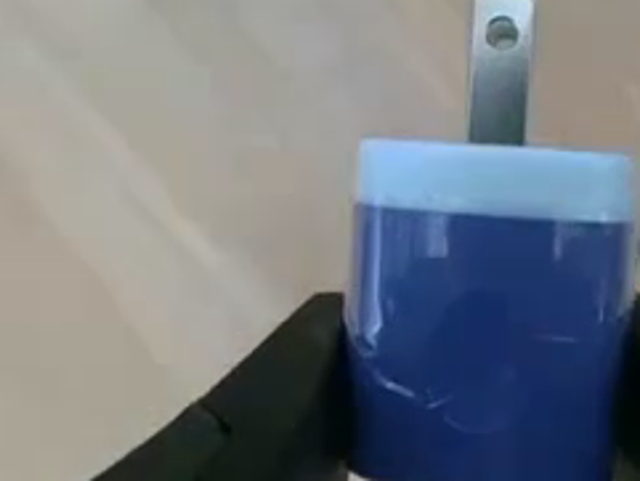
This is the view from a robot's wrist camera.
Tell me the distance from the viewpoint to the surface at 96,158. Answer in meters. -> 0.183 meters.
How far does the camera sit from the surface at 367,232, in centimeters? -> 8.6 centimeters.
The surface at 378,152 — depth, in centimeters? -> 8.5 centimeters.
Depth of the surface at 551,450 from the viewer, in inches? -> 3.3 inches.
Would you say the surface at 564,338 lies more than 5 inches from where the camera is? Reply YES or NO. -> NO.
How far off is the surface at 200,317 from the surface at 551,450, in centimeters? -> 10.8 centimeters.
